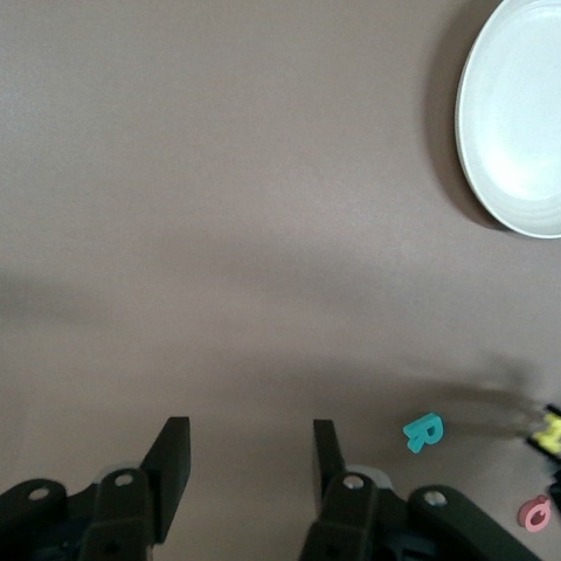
1. How much further along its pointing direction must the tool tip go to reach the level of the small blue foam letter @ (423,431) (mm)?
227 mm.
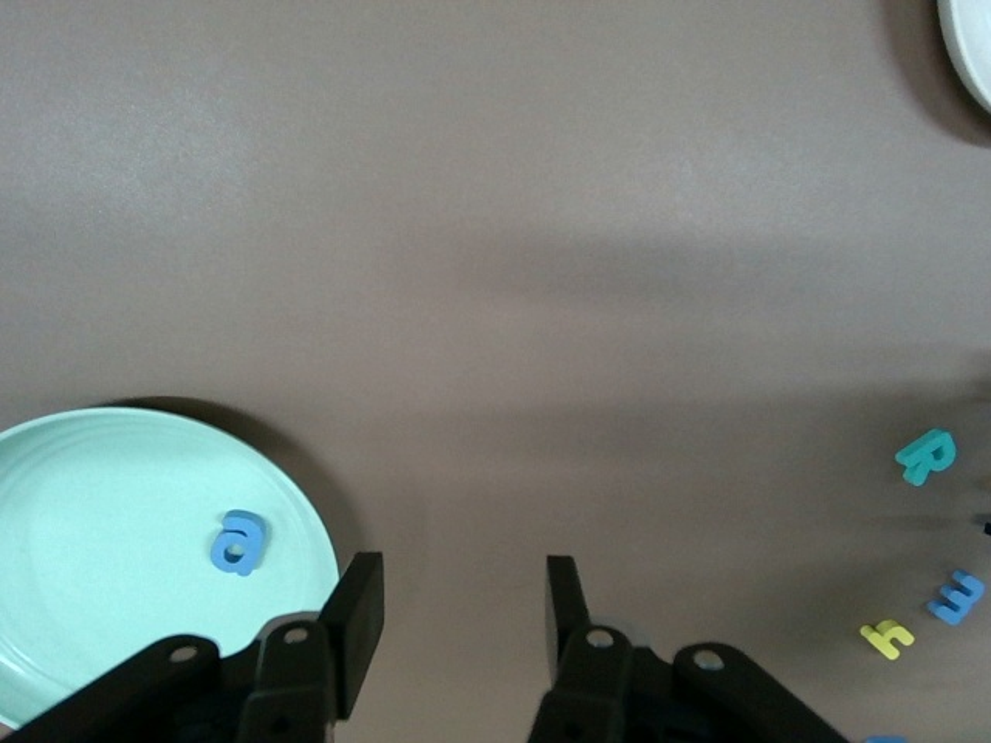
2. How much further along its pointing direction must the tool tip go to reach the level of the green plate @ (118,496) (mm)?
142 mm.
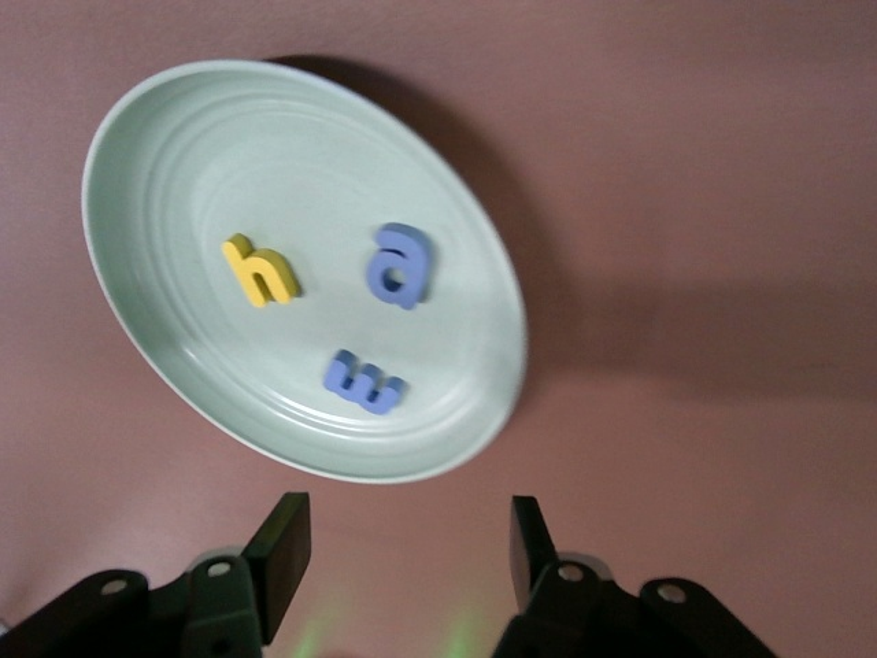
3. How much further along its pointing direction must the tool tip go to reach the level of the small blue foam letter @ (398,274) (mm)?
64 mm.
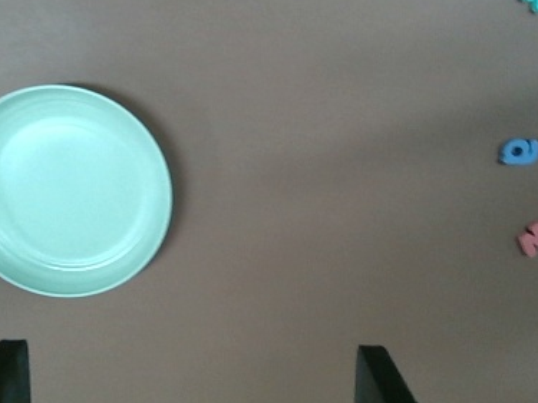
4. How much further along its pointing direction must the tool tip go to reach the level of the green plate @ (62,185) (mm)?
358 mm.
